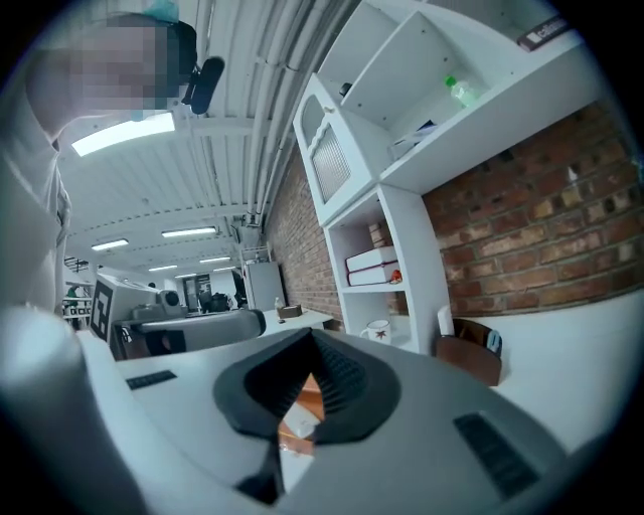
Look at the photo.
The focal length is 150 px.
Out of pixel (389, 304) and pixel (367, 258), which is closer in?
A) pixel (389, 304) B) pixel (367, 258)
B) pixel (367, 258)
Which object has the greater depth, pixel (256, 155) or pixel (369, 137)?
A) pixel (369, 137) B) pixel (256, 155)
B) pixel (256, 155)
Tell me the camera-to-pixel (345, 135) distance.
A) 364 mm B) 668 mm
A) 364 mm
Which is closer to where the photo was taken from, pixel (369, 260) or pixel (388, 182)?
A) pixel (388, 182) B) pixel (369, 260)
A) pixel (388, 182)
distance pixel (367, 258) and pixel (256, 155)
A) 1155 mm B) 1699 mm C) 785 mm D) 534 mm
B) 1699 mm
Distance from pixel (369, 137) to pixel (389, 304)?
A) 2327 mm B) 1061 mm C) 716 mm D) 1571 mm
C) 716 mm
